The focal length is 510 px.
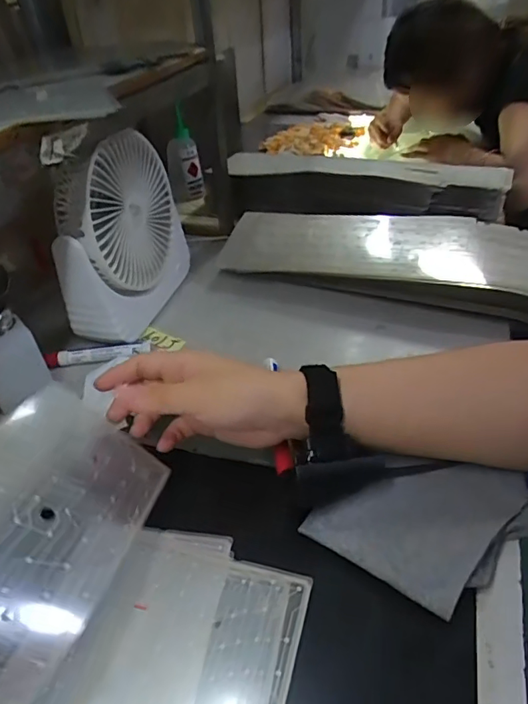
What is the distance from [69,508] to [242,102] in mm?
1653

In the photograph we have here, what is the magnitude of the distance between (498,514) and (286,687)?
184mm

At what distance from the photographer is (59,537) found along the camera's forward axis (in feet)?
0.96

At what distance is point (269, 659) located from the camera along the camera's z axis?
299 mm

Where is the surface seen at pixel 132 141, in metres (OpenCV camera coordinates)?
(-0.137, -0.218, 0.523)

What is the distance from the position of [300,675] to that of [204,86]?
0.57m

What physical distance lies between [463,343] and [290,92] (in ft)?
4.14

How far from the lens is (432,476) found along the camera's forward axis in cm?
39.2

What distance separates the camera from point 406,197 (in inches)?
28.64

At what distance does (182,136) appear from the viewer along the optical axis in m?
0.88

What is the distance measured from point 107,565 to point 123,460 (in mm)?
86

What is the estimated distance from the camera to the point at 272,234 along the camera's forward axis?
26.69 inches

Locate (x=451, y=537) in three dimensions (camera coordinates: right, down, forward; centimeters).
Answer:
(12.8, 12.7, 34.6)

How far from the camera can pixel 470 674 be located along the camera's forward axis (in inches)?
11.11

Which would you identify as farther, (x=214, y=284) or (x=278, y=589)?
(x=214, y=284)

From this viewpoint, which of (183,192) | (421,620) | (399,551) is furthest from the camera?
(183,192)

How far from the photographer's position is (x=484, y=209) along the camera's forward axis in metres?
0.71

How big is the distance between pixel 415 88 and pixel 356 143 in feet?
0.58

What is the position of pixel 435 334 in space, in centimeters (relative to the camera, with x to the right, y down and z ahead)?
(18.7, -1.9, 55.2)

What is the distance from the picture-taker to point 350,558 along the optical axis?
1.112ft

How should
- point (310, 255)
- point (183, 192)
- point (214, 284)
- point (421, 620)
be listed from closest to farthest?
1. point (421, 620)
2. point (310, 255)
3. point (214, 284)
4. point (183, 192)

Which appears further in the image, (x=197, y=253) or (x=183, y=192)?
(x=183, y=192)

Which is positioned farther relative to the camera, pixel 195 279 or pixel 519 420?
pixel 195 279
